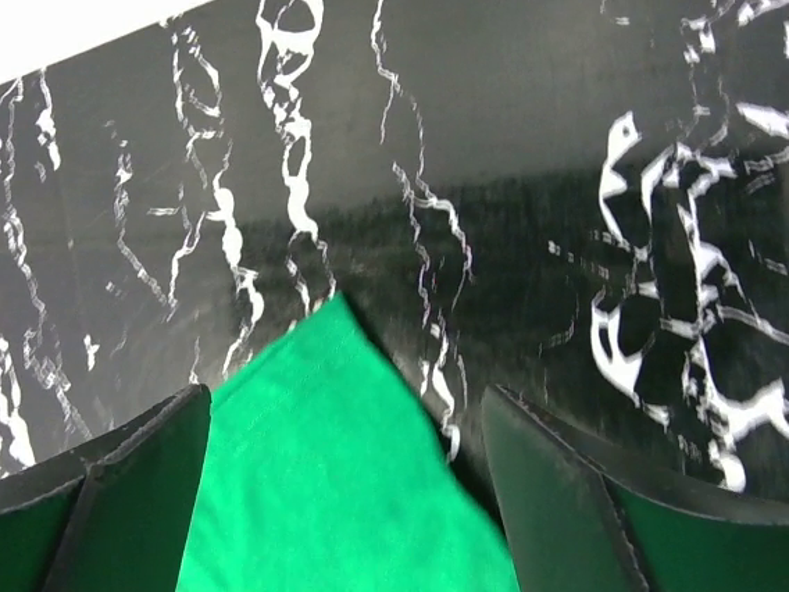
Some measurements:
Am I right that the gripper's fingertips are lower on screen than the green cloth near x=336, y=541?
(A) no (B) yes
A
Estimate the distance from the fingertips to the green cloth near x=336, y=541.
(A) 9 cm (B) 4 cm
A
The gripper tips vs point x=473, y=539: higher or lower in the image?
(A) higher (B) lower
A
